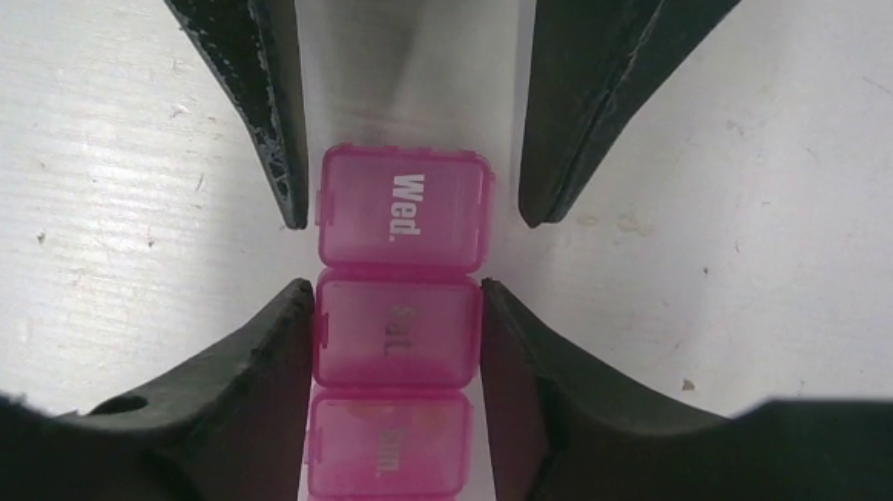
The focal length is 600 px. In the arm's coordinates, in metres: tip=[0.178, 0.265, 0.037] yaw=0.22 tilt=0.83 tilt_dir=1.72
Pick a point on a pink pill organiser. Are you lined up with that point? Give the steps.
Pink pill organiser: pixel (387, 333)
Where the gripper would land if lowered vertically: (398, 294)
Error right in the picture ≈ -0.004 m
Error up in the picture ≈ -0.007 m
Picture right, in the arm's axes = (cos(yaw), sin(yaw)) = (cos(0.22), sin(0.22)) = (0.976, 0.218)
Picture up, in the arm's axes = (-sin(yaw), cos(yaw)) = (-0.218, 0.976)
Move = error right · picture right + error up · picture up = -0.004 · (0.976, 0.218) + (-0.007) · (-0.218, 0.976) = (-0.002, -0.008) m
Target = tip + move = (0.178, 0.265) + (-0.002, -0.008) = (0.176, 0.257) m
Distance to move = √((-0.002)² + (-0.008)²) = 0.008 m
Lined up (within 0.02 m)? 0.008 < 0.02, so yes
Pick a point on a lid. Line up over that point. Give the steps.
Lid: pixel (396, 207)
Where the gripper would land if lowered vertically: (398, 294)
Error right in the picture ≈ -0.001 m
Error up in the picture ≈ 0.022 m
Picture right, in the arm's axes = (cos(yaw), sin(yaw)) = (cos(0.22), sin(0.22)) = (0.976, 0.218)
Picture up, in the arm's axes = (-sin(yaw), cos(yaw)) = (-0.218, 0.976)
Move = error right · picture right + error up · picture up = -0.001 · (0.976, 0.218) + 0.022 · (-0.218, 0.976) = (-0.006, 0.021) m
Target = tip + move = (0.178, 0.265) + (-0.006, 0.021) = (0.172, 0.286) m
Distance to move = √((-0.006)² + 0.021²) = 0.022 m
Lined up to begin with (within 0.02 m)? 0.022 ≥ 0.02, so no
